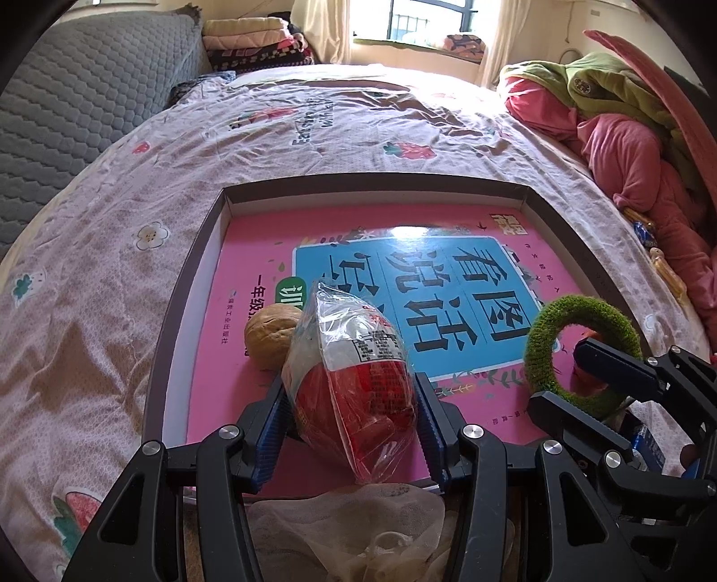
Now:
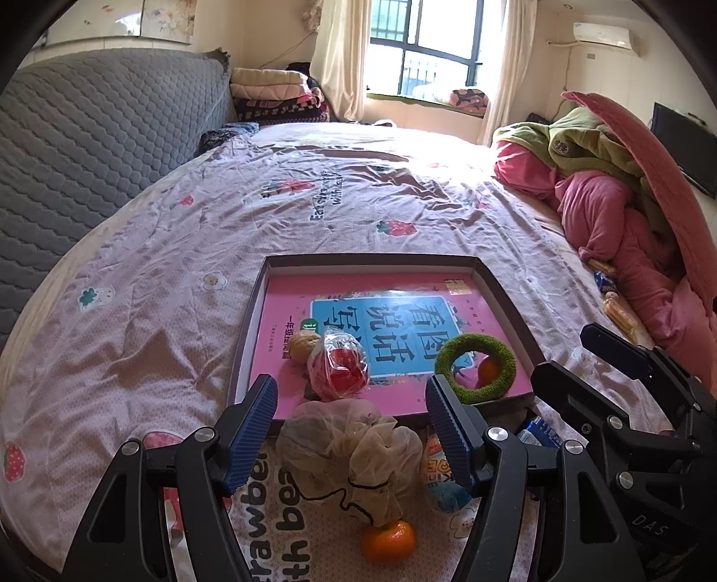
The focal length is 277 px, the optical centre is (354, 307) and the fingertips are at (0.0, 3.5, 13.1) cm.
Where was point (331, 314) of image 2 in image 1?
[328, 267]
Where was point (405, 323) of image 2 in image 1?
[452, 278]
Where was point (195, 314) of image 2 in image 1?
[123, 289]
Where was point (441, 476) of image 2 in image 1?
out of view
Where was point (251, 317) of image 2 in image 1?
[192, 282]
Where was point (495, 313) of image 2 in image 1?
[565, 263]
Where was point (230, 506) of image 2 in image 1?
out of view
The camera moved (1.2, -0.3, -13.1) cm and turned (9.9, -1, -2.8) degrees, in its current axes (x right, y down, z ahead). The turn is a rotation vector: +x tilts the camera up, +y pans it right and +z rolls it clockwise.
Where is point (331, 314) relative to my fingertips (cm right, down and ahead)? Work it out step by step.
Match in image 1: (328, 267)
Lens distortion: small
With the camera's turn undone = (328, 267) rotated by (-9.9, 1, 2.8) degrees = (334, 314)
Shift in x = 334 - 331 = 3 px, too small to triangulate
Depth by eye: about 32.0 cm
Right of the camera = (x - centre x) * depth / focal length = (331 - 354) * 32.0 / 277 = -2.7 cm
Down from the camera = (y - centre y) * depth / focal length = (314 - 307) * 32.0 / 277 = 0.8 cm
From the fingertips = (right, down, depth) - fingertips = (-2.7, 0.8, 32.0) - (0.0, 3.5, 13.1) = (-2.7, -2.7, 18.9) cm
Between the fingers? no
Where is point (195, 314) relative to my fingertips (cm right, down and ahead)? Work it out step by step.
Match in image 1: (123, 289)
Lens distortion: too large to triangulate
Depth by eye: about 29.6 cm
Right of the camera: about -19.2 cm
Down from the camera: about 0.9 cm
From the fingertips = (right, down, depth) - fingertips = (-19.2, 0.9, 29.6) - (0.0, 3.5, 13.1) = (-19.2, -2.6, 16.5) cm
Between the fingers? no
